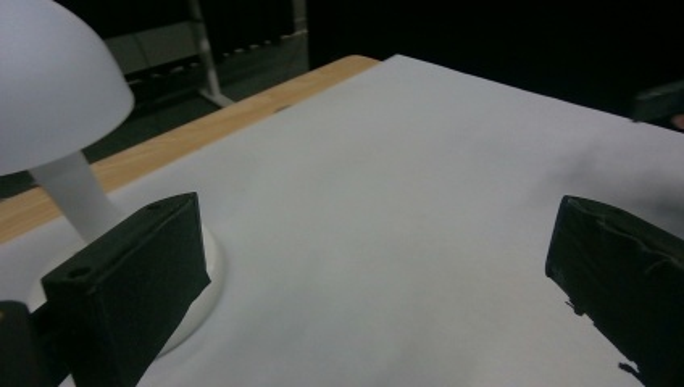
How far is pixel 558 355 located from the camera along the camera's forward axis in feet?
0.73

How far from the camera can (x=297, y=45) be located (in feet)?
7.00

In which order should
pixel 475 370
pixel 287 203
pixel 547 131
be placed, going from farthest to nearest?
pixel 547 131
pixel 287 203
pixel 475 370

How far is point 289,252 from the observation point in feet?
0.93

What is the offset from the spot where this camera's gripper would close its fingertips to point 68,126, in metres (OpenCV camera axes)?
(-0.126, -0.036, 0.034)

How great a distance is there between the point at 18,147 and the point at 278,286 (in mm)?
170

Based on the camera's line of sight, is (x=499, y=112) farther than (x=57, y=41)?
Yes

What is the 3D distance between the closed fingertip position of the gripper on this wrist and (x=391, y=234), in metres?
0.19

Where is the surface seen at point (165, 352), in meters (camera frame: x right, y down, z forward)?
(-0.112, 0.101, 0.221)

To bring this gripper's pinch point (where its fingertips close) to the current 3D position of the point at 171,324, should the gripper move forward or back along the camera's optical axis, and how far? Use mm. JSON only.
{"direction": "back", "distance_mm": 37}

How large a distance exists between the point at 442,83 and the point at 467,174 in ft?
0.72

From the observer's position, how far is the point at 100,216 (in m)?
0.20

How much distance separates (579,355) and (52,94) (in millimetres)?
317

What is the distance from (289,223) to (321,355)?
120 millimetres

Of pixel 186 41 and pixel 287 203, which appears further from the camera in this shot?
pixel 186 41

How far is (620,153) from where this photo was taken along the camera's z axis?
0.39 metres

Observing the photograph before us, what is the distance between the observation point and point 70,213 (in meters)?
0.19

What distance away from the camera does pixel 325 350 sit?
0.738 feet

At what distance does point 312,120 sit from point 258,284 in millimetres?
240

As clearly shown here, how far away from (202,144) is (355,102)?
0.20 m

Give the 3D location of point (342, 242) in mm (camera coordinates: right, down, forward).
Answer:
(1, 41, 293)

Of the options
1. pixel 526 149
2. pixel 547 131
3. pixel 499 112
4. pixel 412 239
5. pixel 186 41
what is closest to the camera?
pixel 412 239

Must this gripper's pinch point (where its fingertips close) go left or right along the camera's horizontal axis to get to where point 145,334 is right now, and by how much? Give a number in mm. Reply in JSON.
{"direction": "left", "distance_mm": 48}

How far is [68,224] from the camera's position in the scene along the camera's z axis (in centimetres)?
30.3

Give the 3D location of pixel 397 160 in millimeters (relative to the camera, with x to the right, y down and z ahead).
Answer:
(60, -36, 379)

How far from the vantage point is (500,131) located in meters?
0.42
